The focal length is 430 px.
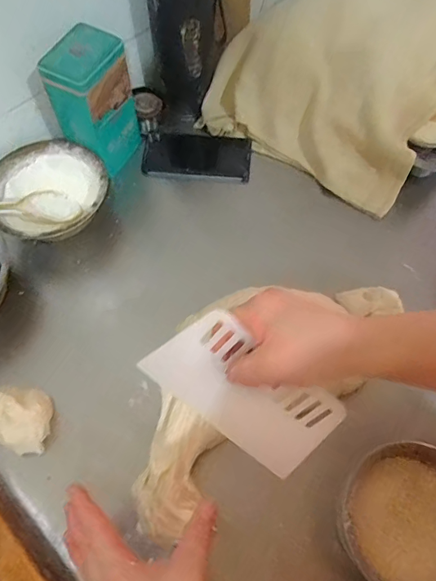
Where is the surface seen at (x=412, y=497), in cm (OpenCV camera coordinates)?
(19.0, 20.3, 42.4)

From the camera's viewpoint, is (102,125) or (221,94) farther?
(221,94)

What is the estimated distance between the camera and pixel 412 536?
1.342ft

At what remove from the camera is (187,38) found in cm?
59.8

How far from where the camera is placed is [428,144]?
26.52 inches

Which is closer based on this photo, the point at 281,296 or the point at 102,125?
the point at 281,296

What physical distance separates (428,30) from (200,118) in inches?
17.36

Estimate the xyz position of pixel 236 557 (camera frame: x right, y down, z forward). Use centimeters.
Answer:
(2.2, 31.8, 51.6)

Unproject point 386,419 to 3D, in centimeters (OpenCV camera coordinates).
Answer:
(21.1, 16.3, 54.4)

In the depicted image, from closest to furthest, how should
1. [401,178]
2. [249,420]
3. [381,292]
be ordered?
1. [249,420]
2. [381,292]
3. [401,178]

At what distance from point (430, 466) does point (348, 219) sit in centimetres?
35.6

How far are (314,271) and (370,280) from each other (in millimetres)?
77

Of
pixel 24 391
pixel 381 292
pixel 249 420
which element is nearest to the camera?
pixel 249 420

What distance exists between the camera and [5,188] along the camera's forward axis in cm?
62.1

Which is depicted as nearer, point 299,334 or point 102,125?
point 299,334

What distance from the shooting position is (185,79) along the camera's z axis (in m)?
0.690

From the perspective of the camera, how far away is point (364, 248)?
62.1 cm

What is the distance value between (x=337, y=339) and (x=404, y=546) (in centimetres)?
23.5

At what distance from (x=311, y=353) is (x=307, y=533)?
12.96 inches

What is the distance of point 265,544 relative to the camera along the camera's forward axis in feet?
1.723

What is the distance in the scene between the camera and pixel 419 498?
1.389 feet

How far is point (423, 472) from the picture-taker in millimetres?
432

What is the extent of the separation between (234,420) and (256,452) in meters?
0.042
